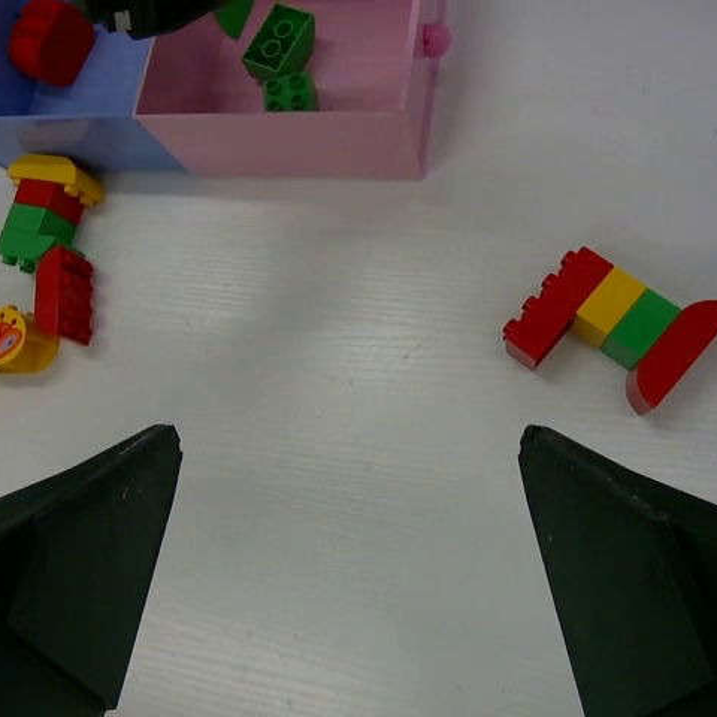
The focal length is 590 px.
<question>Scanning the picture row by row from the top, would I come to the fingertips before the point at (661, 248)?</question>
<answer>no</answer>
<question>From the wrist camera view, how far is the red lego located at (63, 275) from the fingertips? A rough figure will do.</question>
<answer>31 cm</answer>
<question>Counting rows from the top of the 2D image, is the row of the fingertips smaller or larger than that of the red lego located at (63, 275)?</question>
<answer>larger</answer>
